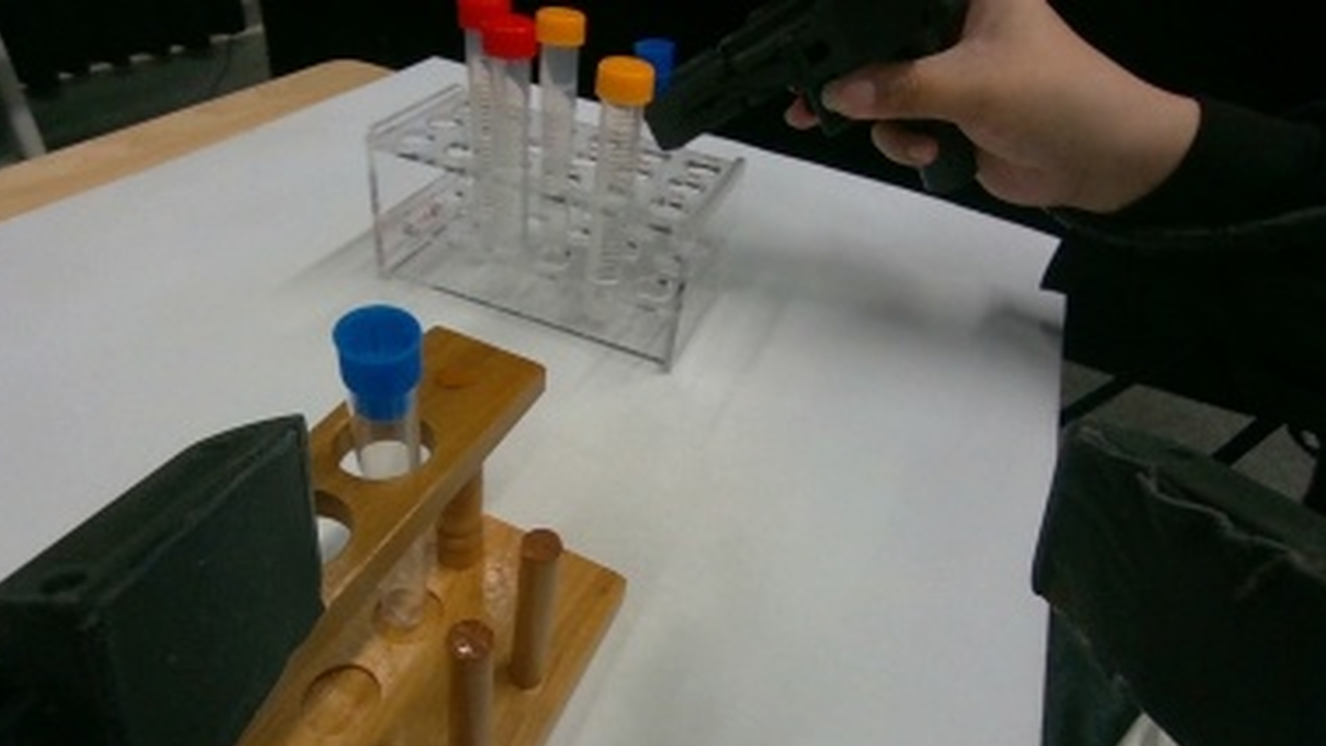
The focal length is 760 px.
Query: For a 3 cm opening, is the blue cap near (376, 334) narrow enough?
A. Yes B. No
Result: A.
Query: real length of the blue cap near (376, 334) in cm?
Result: 2.2 cm
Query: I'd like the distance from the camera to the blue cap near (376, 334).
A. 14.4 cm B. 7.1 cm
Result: A.
